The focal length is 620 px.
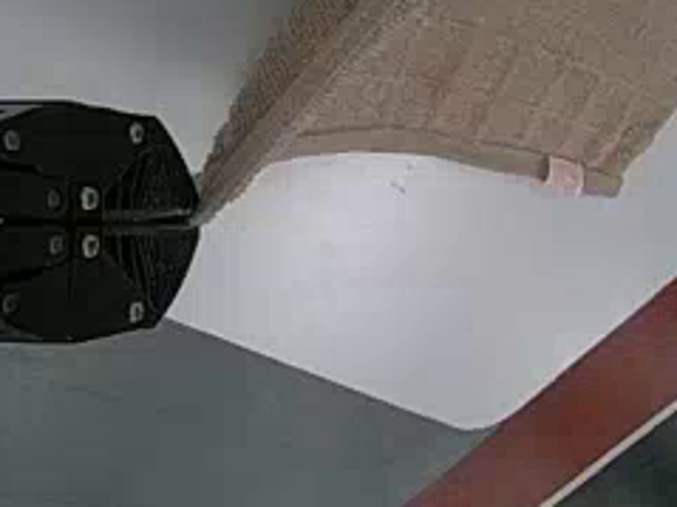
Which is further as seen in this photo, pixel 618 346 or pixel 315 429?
pixel 618 346

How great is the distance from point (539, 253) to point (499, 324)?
0.066 metres

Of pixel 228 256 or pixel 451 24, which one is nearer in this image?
pixel 451 24

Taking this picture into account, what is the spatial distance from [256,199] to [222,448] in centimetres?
166.8

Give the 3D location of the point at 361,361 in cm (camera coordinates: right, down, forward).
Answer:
(1.7, 7.3, 42.5)

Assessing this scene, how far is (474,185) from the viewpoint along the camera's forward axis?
0.350 metres

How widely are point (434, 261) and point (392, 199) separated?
0.062 m

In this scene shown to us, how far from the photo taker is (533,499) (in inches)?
112.87

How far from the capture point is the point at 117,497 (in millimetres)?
1846

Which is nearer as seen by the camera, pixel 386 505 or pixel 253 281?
pixel 253 281

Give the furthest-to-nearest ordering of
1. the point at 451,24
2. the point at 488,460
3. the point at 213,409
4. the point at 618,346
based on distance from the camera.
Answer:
the point at 488,460 → the point at 618,346 → the point at 213,409 → the point at 451,24

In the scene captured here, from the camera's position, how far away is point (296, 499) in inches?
85.09

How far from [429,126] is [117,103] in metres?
0.145

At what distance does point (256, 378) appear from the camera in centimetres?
169.6

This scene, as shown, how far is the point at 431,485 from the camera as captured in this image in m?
2.418

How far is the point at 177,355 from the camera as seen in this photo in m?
1.552

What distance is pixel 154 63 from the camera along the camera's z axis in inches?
10.12

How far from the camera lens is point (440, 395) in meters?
0.480

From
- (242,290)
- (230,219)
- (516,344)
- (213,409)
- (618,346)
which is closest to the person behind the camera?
(230,219)

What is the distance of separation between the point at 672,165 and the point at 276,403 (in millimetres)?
1527

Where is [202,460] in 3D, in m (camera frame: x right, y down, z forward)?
(-0.386, 0.594, 1.858)

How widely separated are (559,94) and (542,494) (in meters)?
2.936

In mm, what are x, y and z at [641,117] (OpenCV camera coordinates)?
(181, -81, 347)
